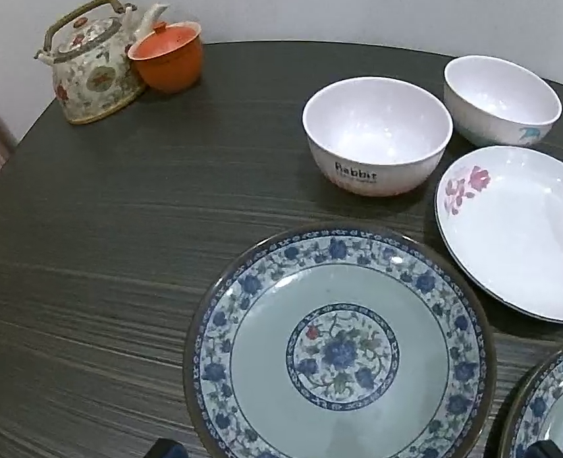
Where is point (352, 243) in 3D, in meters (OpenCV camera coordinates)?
(0.051, 0.010, 0.291)

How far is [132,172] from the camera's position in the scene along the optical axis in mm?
397

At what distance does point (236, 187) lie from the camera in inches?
14.17

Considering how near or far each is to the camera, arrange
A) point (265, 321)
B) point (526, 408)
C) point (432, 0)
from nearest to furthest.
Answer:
point (526, 408), point (265, 321), point (432, 0)

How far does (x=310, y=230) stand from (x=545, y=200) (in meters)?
0.21

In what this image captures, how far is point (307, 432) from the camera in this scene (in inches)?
8.86

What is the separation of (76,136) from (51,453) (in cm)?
36.5

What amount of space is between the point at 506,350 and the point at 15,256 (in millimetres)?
453

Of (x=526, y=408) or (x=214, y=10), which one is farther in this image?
(x=214, y=10)

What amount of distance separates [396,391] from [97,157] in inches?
15.14

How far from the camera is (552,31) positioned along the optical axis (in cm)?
38.1

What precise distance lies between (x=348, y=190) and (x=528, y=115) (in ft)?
0.69

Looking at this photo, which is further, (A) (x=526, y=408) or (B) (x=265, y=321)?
(B) (x=265, y=321)

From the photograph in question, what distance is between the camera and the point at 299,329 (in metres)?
0.27

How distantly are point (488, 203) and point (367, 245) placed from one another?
0.375ft

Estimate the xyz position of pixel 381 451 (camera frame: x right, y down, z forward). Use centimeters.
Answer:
(5.7, 13.0, 21.1)

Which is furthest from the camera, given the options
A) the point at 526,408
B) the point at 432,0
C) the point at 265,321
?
the point at 432,0

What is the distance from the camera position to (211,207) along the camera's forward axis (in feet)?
1.15

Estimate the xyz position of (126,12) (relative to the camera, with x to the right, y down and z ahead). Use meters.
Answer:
(-0.201, -0.279, 0.439)

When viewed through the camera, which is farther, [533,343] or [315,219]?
[315,219]

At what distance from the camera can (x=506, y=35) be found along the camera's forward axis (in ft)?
1.36

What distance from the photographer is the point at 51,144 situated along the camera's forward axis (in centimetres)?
46.6

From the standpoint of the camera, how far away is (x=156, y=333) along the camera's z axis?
28.6 centimetres
